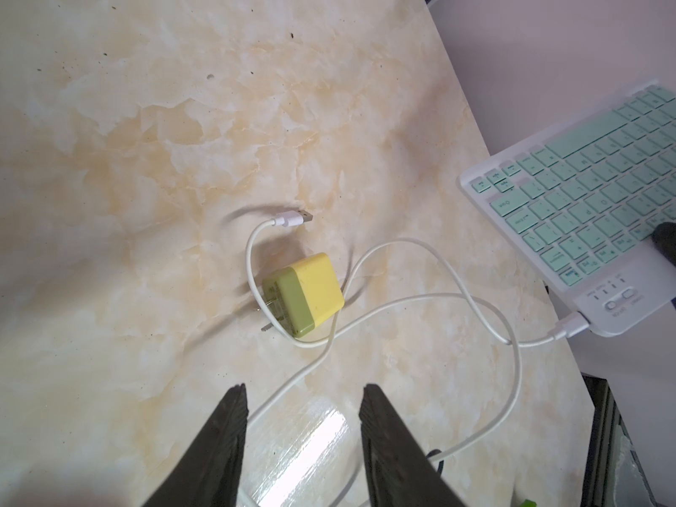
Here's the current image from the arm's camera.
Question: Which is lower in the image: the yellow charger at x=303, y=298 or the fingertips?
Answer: The fingertips

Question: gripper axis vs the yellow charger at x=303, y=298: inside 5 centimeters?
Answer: Yes

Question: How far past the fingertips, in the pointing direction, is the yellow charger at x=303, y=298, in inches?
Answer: 3.5

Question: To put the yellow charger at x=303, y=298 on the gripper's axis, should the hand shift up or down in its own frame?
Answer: down

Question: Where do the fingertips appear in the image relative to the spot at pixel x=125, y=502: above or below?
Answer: Above

